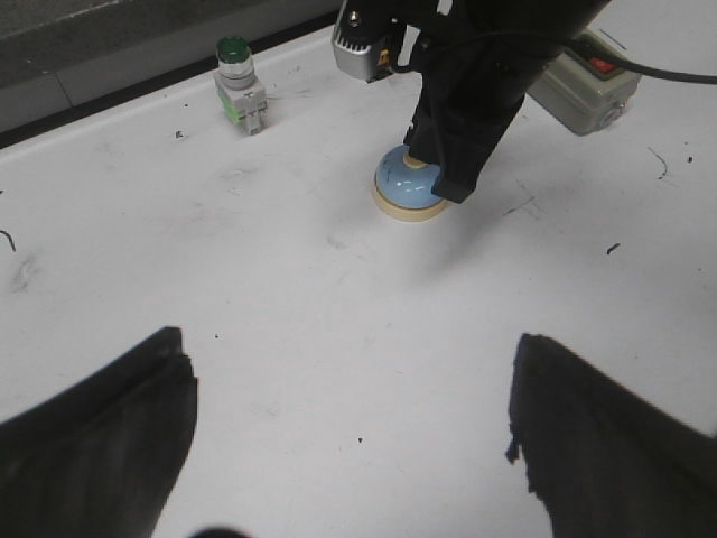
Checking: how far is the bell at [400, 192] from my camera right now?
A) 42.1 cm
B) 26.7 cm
A
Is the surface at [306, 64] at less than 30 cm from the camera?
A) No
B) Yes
A
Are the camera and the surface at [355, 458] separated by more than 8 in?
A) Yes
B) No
A
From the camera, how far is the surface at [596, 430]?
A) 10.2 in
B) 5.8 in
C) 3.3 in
C
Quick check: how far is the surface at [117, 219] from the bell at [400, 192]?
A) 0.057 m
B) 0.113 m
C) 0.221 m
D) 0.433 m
C
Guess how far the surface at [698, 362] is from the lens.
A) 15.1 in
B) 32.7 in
A
